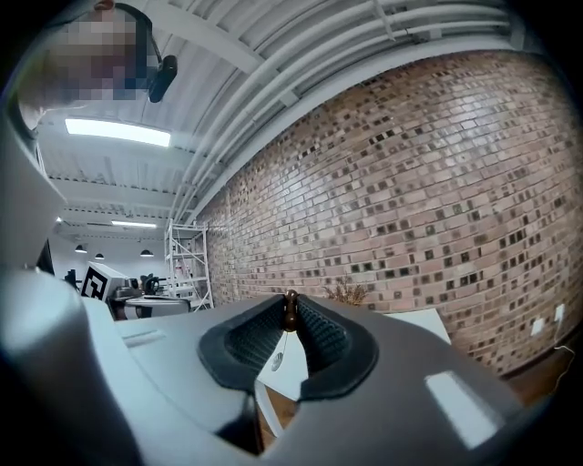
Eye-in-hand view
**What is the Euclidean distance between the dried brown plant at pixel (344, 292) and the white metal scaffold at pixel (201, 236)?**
269.4cm.

